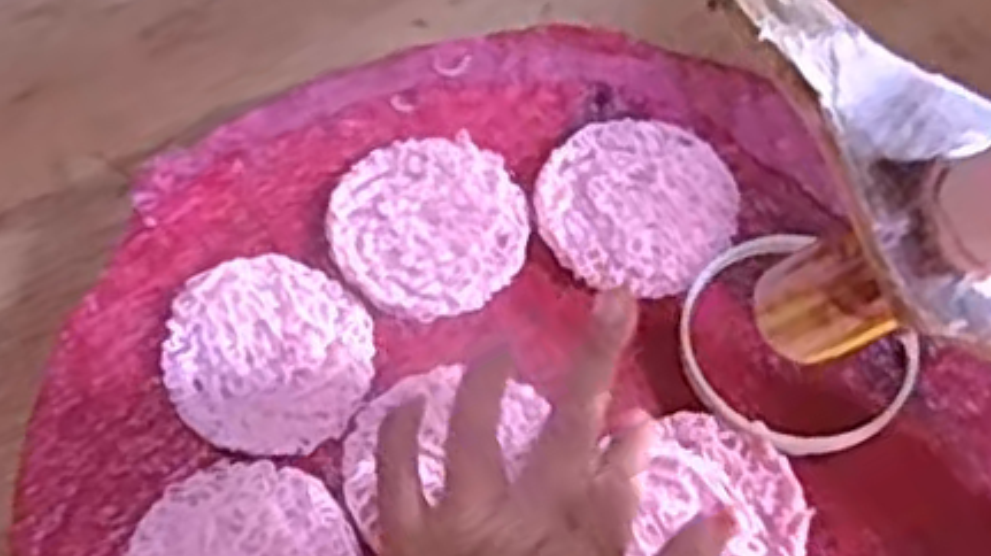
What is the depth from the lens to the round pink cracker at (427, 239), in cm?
53.8
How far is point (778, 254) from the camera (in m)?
0.51
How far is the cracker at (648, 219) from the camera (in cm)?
54.5
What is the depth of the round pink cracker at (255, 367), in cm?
50.8
